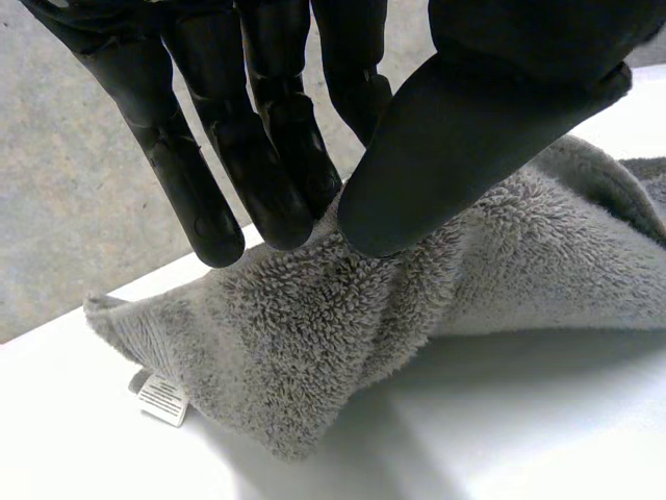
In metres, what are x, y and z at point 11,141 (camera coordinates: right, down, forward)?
(-0.437, -0.153, 0.550)

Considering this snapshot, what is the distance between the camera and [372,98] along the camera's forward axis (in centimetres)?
15.2

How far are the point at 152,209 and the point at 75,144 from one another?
0.14m

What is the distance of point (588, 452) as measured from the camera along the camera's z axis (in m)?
0.20

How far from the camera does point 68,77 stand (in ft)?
1.82

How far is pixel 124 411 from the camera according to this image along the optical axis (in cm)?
33.1

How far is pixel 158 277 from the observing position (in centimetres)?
62.9

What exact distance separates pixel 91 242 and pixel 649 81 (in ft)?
2.88

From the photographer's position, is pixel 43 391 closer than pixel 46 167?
Yes

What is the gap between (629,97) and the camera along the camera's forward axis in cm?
57.0

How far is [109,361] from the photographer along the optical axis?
0.42 m

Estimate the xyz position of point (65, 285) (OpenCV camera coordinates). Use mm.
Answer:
(-411, 50, 618)

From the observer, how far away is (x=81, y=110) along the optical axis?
0.57 m

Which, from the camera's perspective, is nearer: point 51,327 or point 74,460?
point 74,460

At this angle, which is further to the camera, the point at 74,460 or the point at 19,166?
the point at 19,166

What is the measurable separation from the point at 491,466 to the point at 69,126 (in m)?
0.65

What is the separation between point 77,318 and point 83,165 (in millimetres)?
223
